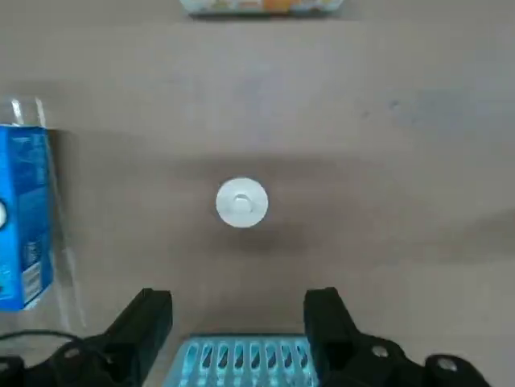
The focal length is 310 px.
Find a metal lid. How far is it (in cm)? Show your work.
Position in the image: (242, 203)
Edge pixels: (216, 202), (269, 202)
Apparent size = 269 - 216 = 53 px
Physical size ≈ 6.1 cm
Distance from the camera = focal length × physical size / apparent size = 310 × 6.1 / 53 = 35.7 cm
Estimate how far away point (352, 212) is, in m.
0.374
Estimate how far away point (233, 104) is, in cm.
34.1
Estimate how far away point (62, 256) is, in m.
0.375
